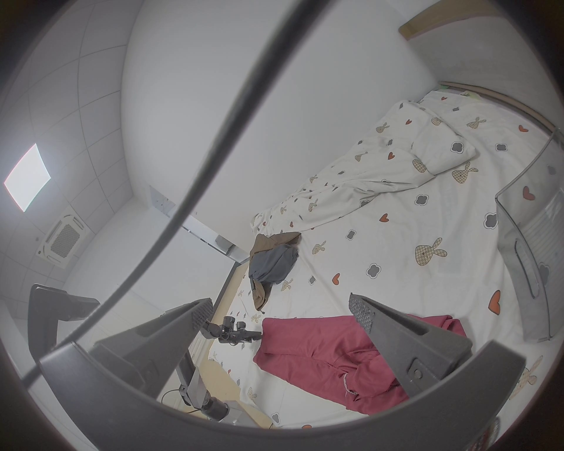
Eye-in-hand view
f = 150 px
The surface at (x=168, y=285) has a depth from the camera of 2.437 m.
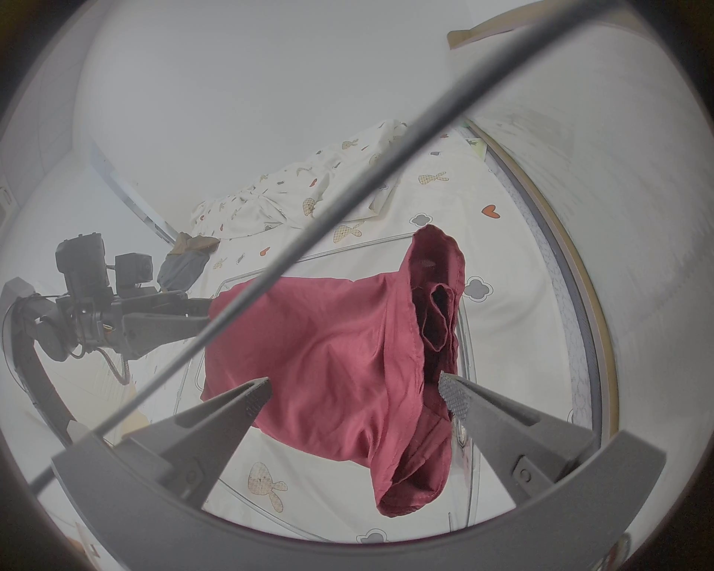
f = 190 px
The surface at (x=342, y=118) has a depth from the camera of 0.743 m.
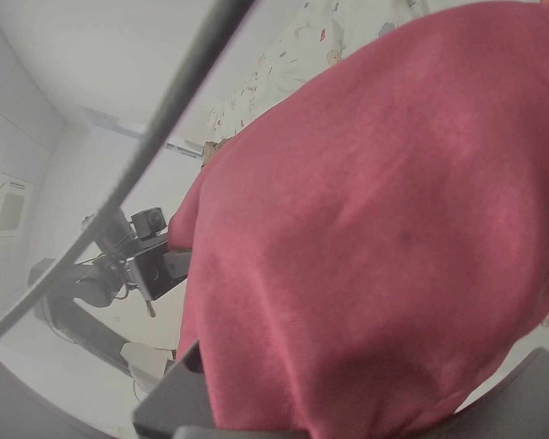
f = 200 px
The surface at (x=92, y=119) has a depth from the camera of 2.346 m.
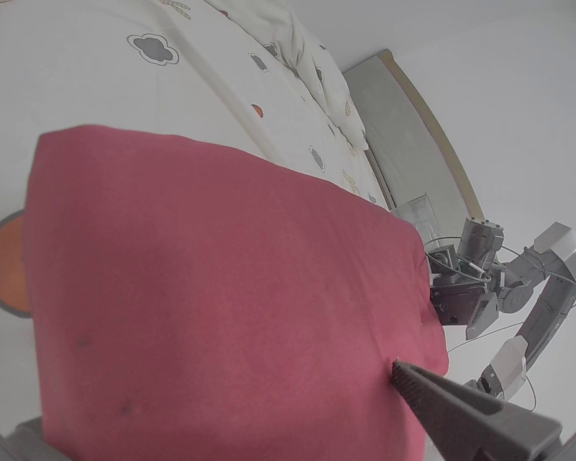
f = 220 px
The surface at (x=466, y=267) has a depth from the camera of 0.235 m.
